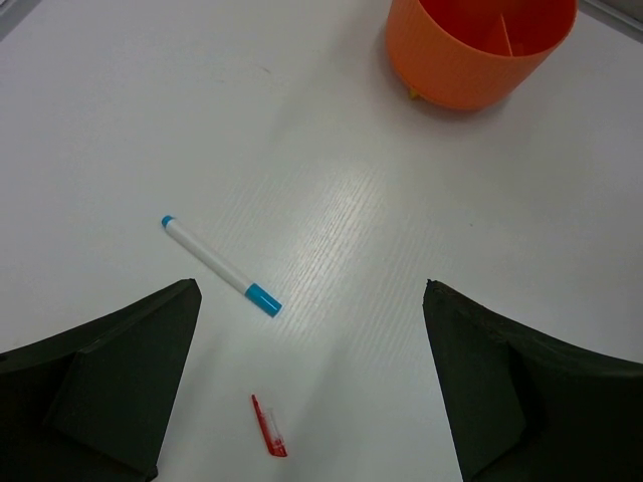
Would the orange bowl @ [460, 52] survive a crop that discards the left half of the image? Answer: Yes
If this photo were rotated 180 degrees, would the orange bowl @ [460, 52] end up left of centre? Answer: Yes
